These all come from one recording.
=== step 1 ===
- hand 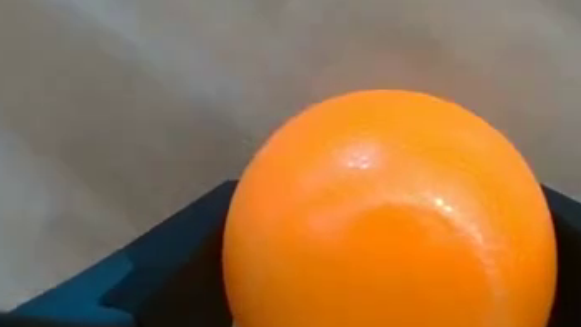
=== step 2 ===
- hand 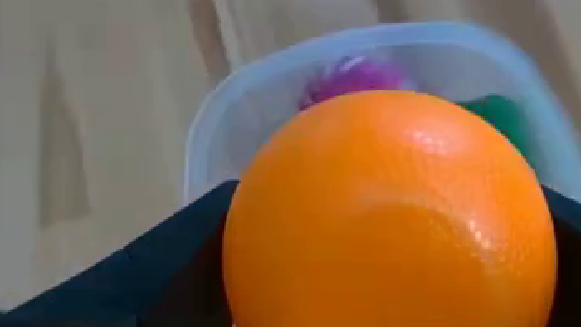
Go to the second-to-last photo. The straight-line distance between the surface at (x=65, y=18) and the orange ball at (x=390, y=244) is 97mm.
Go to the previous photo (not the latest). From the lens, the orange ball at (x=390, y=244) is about 71mm away.
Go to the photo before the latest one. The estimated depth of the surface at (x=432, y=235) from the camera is 70mm.
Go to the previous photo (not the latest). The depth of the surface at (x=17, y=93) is 133mm.
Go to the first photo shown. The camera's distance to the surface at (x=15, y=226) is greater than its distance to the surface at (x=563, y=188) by 28mm.
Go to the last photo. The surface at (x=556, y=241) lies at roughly 83mm from the camera.
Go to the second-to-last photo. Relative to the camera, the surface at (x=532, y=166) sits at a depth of 114mm.
